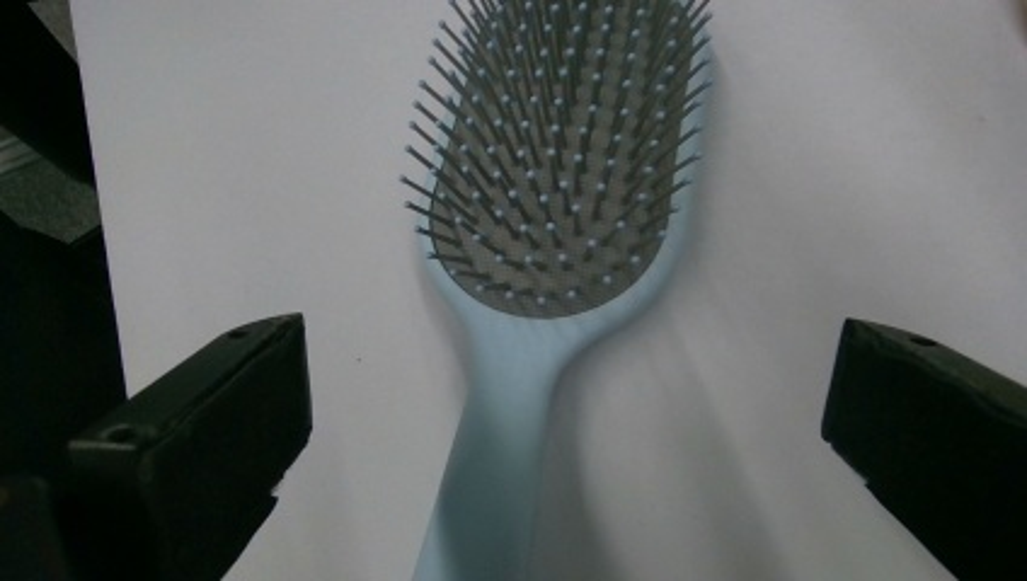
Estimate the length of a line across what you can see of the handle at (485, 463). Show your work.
Real span ≈ 2.1 cm
Edges: (449, 457), (538, 473)
Span in the image = √((538 - 449)² + (473 - 457)²) = 90 px
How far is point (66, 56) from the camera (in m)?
0.341
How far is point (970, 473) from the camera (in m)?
0.063
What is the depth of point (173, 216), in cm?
17.7
